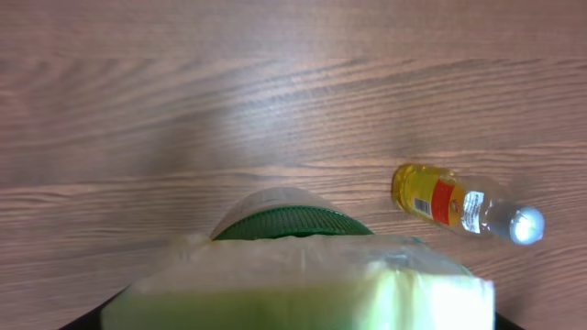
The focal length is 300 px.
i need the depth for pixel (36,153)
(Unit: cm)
29.1 cm
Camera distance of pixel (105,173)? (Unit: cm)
30.7 cm
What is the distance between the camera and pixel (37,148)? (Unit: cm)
29.0 cm
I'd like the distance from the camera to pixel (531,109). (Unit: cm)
41.5 cm
